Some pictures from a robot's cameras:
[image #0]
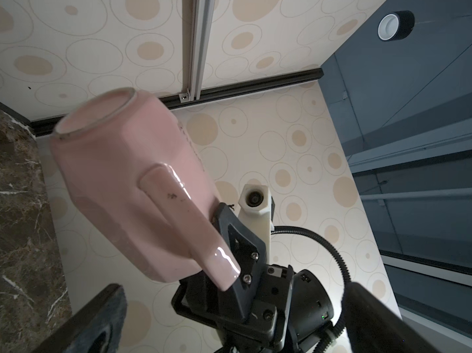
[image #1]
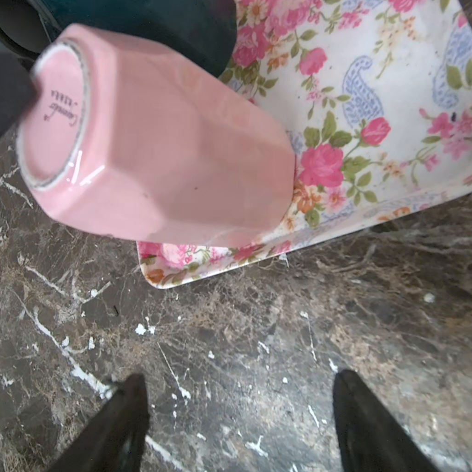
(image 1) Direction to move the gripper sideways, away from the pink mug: right.
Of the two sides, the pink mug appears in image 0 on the left.
